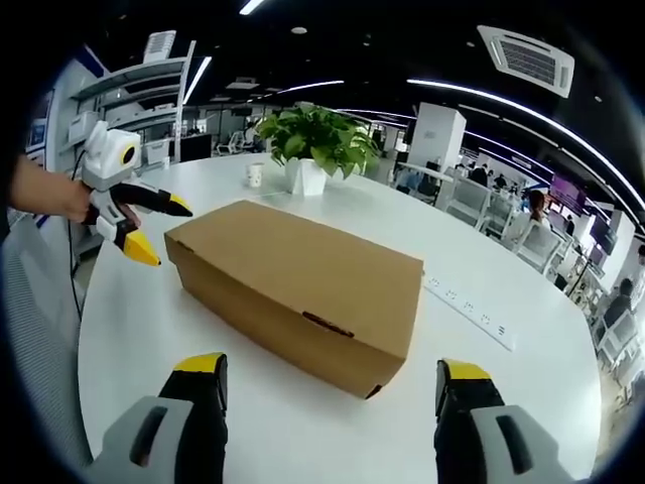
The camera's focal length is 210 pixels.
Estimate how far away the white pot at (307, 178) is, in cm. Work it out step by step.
True size ~ 12.8 cm
Opposite edges: (287, 177), (327, 177)
Size in the image = 327 - 287 = 40 px
Depth = focal length * true size / size in the image = 210 * 12.8 / 40 = 67.2 cm
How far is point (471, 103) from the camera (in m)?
3.05
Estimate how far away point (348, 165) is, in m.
0.62
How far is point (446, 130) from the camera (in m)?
3.98
